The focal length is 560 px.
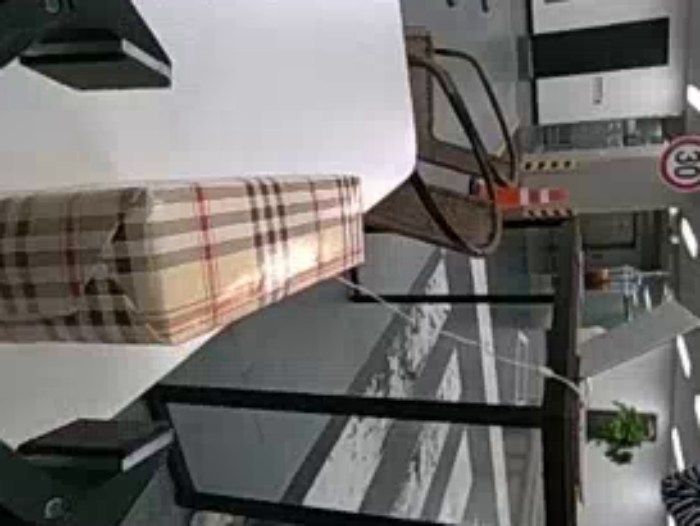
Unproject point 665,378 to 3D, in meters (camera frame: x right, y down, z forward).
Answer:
(5.111, 1.888, 8.460)

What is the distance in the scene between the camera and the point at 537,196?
15.033 feet

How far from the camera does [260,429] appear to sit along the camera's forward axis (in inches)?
73.10

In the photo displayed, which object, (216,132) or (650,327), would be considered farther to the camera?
(650,327)

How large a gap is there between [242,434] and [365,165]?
1.471 metres

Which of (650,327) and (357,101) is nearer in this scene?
(357,101)

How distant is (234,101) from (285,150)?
56 millimetres

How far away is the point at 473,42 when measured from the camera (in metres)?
5.372

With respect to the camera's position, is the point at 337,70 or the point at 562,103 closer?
the point at 337,70

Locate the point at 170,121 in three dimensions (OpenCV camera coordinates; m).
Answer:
(-0.081, -0.065, 0.266)

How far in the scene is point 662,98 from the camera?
8.950 m

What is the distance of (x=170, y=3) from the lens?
269 mm

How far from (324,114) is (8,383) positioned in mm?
275

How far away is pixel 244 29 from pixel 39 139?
0.511 ft

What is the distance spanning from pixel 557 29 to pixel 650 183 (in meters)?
3.712

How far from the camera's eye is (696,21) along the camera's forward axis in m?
7.867

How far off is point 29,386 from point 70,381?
0.016 metres

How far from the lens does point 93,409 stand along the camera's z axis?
0.761 feet

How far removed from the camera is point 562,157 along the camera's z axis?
7675 mm

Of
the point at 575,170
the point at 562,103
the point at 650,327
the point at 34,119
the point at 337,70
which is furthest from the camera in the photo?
the point at 562,103

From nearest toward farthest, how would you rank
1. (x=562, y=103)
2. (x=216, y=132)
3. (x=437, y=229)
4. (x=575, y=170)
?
(x=216, y=132)
(x=437, y=229)
(x=575, y=170)
(x=562, y=103)

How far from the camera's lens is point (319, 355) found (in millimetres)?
2341

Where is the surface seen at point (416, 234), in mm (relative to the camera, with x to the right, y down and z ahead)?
(167, -70, 1365)
